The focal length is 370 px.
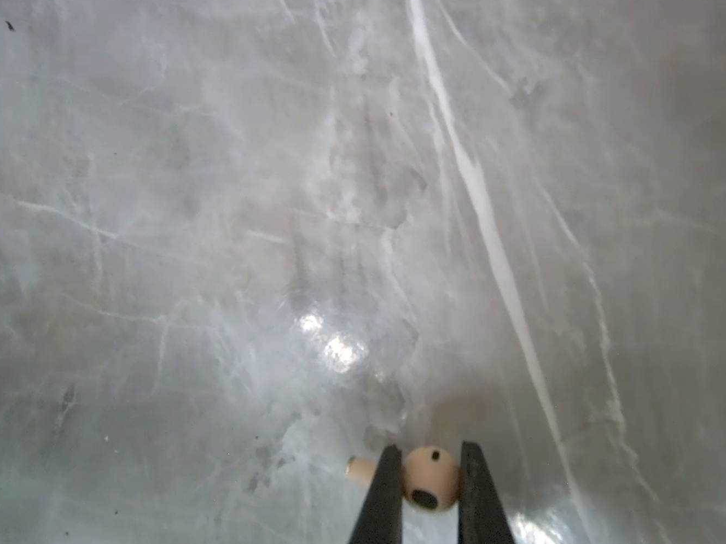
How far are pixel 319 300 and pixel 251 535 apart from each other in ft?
0.258

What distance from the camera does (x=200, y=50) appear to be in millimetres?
127

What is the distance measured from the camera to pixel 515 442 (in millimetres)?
98

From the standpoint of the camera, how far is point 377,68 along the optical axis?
0.105 metres

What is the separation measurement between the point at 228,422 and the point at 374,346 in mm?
58

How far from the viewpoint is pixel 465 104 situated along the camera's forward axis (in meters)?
0.097

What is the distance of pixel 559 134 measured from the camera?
8.8cm

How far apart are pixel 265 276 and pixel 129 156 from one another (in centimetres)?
6.5

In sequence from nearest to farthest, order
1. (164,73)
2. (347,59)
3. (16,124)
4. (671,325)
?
1. (671,325)
2. (347,59)
3. (164,73)
4. (16,124)

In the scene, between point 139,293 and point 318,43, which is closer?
point 318,43

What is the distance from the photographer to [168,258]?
0.452 feet

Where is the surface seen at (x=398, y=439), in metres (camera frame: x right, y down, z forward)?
(0.012, 0.046, 0.111)

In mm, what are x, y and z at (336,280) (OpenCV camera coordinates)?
(-7, 2, 115)

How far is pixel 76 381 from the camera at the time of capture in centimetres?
15.7

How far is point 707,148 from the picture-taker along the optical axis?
76 mm

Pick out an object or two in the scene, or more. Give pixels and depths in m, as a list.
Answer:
- pale pink stemmed plastic earbud (430, 481): 0.089 m
- grey marbled tabletop (238, 186): 0.126 m

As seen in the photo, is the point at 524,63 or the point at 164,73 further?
the point at 164,73

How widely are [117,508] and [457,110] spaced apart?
17.6 centimetres
